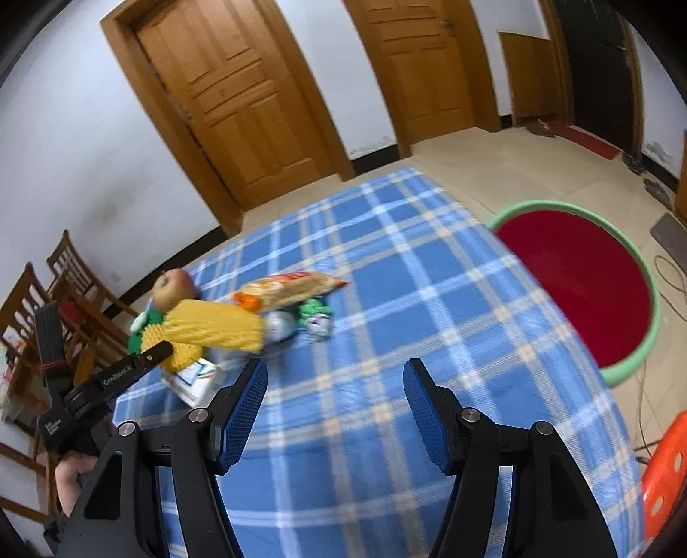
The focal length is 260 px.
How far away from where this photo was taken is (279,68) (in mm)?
1214

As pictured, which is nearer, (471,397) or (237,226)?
(471,397)

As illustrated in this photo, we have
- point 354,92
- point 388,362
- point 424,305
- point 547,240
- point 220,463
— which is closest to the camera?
point 220,463

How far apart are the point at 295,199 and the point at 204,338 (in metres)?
1.747

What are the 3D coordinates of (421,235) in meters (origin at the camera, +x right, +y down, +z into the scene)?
(0.090, -0.063, 0.270)

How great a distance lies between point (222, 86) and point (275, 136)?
551 mm

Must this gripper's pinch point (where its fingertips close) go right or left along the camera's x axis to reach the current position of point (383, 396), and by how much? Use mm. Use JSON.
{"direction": "right", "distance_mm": 31}

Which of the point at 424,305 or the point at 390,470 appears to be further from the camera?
the point at 424,305

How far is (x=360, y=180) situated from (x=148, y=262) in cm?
171.1

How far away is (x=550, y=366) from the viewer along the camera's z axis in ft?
0.452

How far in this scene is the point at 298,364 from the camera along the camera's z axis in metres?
0.221

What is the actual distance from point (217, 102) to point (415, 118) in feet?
4.729

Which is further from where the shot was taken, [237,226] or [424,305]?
[237,226]

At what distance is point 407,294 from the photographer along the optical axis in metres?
0.228

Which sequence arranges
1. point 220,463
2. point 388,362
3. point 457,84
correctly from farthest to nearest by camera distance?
1. point 457,84
2. point 388,362
3. point 220,463

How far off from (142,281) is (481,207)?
2.440 m

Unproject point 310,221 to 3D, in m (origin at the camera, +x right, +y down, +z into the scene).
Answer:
(-0.039, -0.104, 0.370)

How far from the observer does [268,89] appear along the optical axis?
1315mm

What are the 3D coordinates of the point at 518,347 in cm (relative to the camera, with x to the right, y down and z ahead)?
(13.1, 3.9, 15.8)

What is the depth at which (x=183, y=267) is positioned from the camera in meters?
1.820

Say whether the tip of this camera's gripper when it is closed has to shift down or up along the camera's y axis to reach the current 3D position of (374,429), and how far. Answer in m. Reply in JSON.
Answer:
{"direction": "down", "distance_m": 0.056}

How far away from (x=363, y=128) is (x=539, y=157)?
1.205 m

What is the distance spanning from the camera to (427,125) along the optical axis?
1686mm

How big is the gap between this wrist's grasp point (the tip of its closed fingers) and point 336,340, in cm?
9.5

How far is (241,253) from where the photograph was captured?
0.389m

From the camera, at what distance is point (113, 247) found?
1.499m

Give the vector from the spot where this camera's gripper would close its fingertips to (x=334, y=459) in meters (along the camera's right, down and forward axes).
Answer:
(-0.003, 0.077, 0.028)
